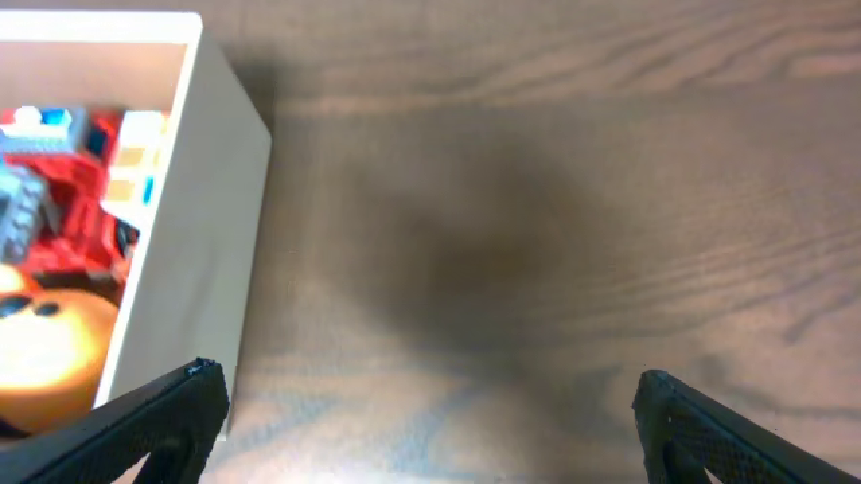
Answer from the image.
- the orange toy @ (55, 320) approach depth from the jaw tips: 83mm
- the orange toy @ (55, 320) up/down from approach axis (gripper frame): down: 39mm
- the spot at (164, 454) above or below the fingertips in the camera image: below
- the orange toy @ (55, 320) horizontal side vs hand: left
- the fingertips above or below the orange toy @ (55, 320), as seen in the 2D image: below
